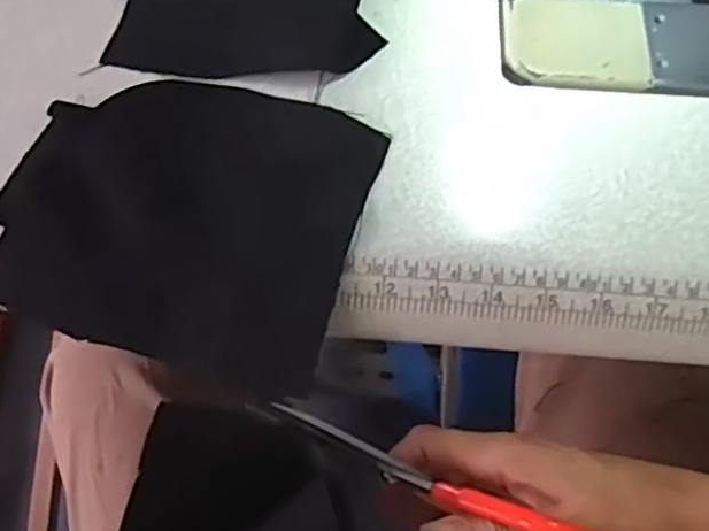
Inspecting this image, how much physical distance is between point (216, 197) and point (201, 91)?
0.183 feet

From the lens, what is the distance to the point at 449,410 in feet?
3.300

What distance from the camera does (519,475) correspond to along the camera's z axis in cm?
34.8

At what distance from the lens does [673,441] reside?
1.588ft

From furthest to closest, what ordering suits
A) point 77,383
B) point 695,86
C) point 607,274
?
point 77,383 > point 695,86 > point 607,274

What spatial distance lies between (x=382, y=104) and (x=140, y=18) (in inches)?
5.55

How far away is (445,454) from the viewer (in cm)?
36.5

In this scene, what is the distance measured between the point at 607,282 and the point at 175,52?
0.805 ft

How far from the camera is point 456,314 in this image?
35.0 cm

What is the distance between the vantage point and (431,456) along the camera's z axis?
0.367 metres

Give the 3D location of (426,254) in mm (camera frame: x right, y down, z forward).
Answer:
(33, -6, 345)

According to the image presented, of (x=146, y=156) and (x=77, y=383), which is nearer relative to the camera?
(x=146, y=156)

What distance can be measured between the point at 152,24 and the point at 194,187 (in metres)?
0.098

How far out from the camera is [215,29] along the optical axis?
37.6 centimetres

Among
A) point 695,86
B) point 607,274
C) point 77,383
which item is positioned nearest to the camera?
point 607,274

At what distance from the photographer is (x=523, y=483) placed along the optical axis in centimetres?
34.7

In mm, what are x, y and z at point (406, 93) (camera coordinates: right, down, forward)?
(26, -91, 374)

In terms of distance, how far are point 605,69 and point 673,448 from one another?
251 millimetres

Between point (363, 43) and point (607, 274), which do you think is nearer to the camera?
point (607, 274)

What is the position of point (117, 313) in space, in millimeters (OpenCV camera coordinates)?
(-114, 22, 339)

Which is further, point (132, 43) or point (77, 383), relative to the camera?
point (77, 383)

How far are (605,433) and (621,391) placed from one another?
3.2 cm

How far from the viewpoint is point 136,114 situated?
1.162 feet
